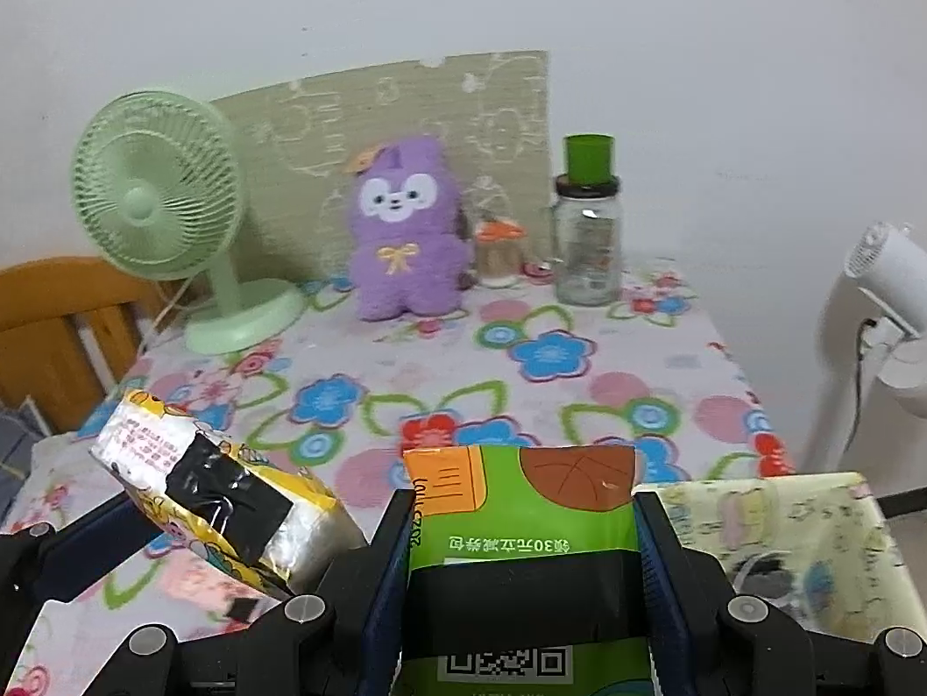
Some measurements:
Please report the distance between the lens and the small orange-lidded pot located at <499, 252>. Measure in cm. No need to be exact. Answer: I'd say 63 cm.
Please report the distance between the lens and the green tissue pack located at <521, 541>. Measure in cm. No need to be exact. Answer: I'd say 10 cm.
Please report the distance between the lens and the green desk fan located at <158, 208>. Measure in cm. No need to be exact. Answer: I'd say 43 cm.
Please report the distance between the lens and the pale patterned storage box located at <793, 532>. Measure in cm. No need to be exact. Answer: I'd say 25 cm.
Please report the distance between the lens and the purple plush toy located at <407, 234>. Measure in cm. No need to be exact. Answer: I'd say 57 cm.
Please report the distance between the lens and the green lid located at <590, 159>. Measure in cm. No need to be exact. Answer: I'd say 52 cm.
